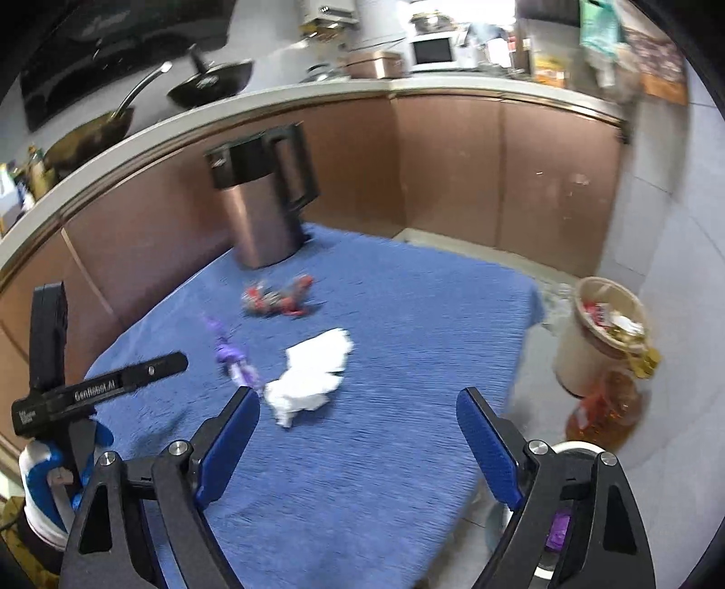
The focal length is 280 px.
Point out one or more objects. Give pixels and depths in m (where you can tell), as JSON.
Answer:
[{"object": "purple wrapper", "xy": [231, 358], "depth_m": 0.302}, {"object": "copper-coloured kettle", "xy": [263, 204], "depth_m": 0.428}, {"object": "white bin", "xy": [582, 446]}, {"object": "crumpled white tissue", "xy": [312, 376], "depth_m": 0.283}, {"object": "oil bottle", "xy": [607, 407]}, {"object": "red-and-clear wrapper", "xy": [278, 299]}]

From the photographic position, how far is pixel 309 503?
0.625ft

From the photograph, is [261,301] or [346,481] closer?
[346,481]

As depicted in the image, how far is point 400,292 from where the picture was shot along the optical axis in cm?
37.7

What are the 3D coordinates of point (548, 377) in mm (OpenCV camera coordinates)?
(591, 195, 705)

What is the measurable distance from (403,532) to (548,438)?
654 mm

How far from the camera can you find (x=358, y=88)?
726mm

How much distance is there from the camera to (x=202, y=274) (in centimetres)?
51.3

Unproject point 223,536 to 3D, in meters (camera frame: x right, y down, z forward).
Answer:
(-0.119, 0.196, 0.165)

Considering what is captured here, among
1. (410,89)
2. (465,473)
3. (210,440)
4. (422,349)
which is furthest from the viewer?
(410,89)

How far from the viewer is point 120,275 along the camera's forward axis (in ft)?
1.38

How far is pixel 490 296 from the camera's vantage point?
0.34 metres

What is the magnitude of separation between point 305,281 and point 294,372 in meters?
0.13

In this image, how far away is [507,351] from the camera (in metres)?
0.27

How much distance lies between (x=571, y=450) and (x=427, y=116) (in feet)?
3.74

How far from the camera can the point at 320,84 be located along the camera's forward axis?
0.61m

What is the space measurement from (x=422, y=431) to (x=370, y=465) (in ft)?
0.18

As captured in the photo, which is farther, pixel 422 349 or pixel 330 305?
pixel 330 305
